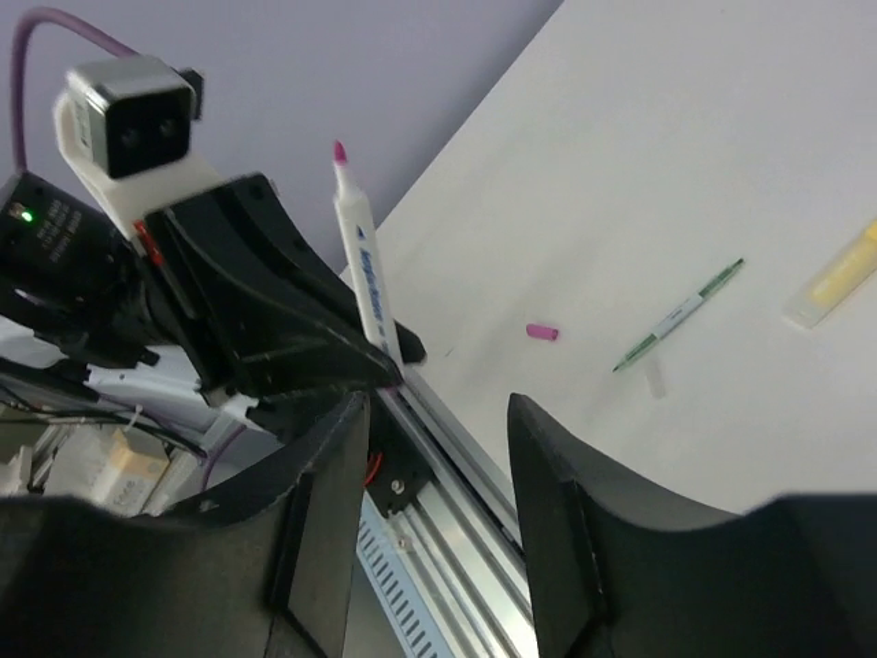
1. Which is closer to the hand's fingertips, the white pen @ (351,202) or the green pen @ (683,311)?
A. the white pen
B. the green pen
A.
2. Advance the TCP 40 cm along its approach direction: would it remain short of the pink cap @ (540,332)?
A. No
B. Yes
A.
3. How far off are the gripper fingertips from the pale yellow highlighter?
A. 78.5 cm
B. 37.5 cm
B.
4. Left or right of the gripper: the pink cap @ (540,332)?
A. left
B. right
B.
